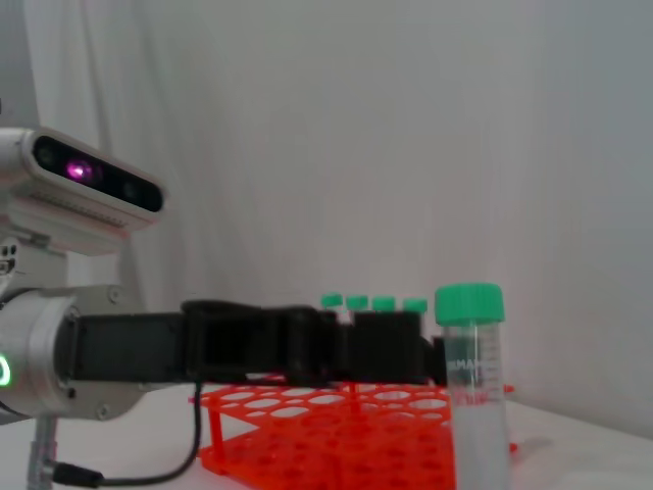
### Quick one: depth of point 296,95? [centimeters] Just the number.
75.0

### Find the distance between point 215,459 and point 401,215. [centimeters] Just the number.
31.7

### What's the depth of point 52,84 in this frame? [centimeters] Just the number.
111.2

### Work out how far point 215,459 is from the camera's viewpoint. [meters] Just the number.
0.443

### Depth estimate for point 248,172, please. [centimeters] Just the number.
83.8

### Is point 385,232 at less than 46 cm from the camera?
no

